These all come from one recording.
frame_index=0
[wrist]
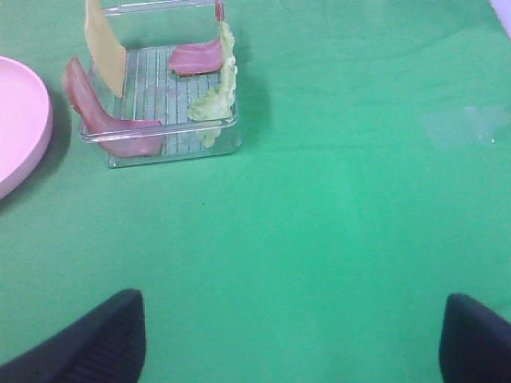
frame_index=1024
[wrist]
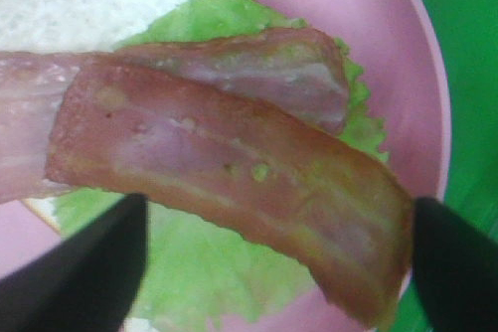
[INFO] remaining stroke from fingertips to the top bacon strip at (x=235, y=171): 8mm.
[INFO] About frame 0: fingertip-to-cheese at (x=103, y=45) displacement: Left by 181mm / up by 55mm / forward by 388mm.
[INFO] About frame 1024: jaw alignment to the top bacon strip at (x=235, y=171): Left by 12mm / up by 12mm.
